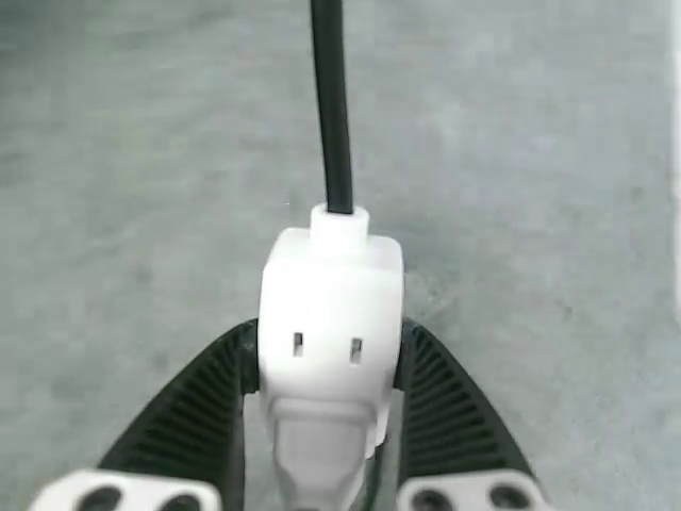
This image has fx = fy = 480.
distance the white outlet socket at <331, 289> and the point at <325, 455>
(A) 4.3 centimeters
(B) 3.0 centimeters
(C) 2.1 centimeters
A
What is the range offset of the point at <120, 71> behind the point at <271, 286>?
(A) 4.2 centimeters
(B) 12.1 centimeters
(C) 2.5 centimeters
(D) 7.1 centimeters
D
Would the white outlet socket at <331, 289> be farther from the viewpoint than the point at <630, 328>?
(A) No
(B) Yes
A
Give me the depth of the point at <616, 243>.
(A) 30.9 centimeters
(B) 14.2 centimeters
A
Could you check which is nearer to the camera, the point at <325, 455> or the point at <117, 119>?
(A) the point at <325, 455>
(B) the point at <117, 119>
A
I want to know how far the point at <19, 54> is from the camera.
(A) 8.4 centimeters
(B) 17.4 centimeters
B
